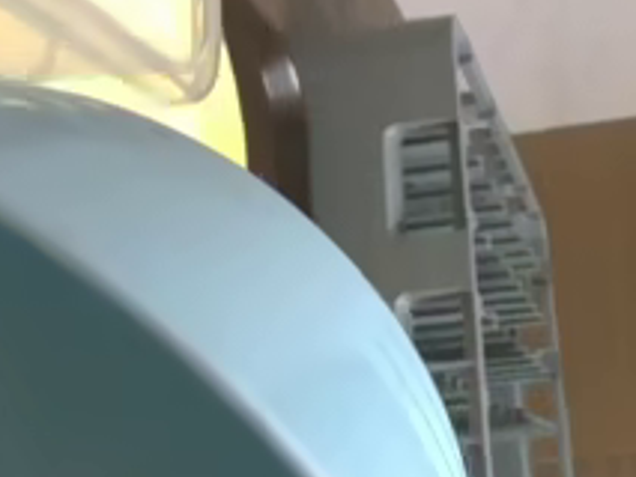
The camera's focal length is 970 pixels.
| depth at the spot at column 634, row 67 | 105 centimeters |
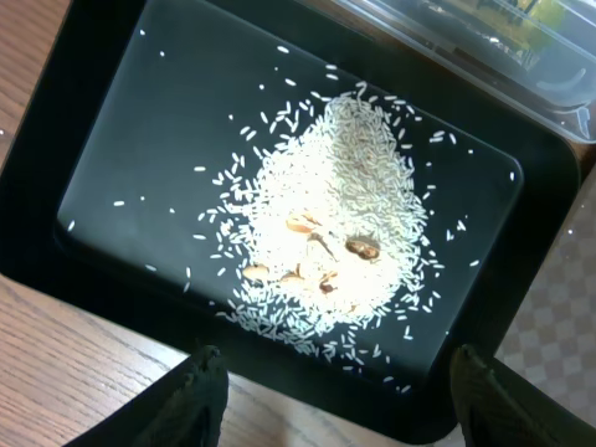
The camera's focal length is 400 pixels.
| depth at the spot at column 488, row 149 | 24 centimeters |
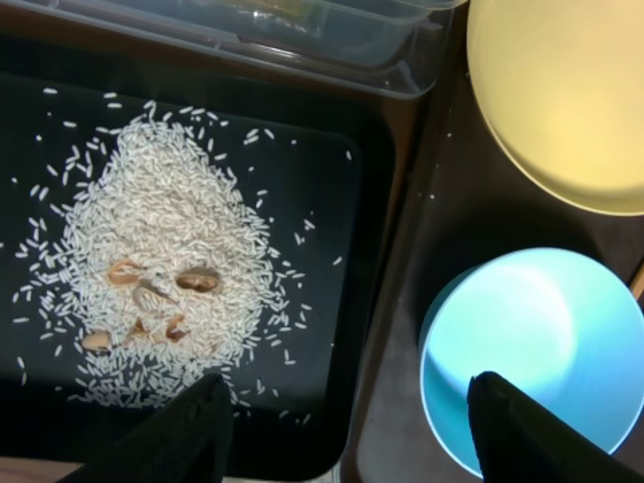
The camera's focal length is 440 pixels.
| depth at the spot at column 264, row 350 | 25 centimeters |
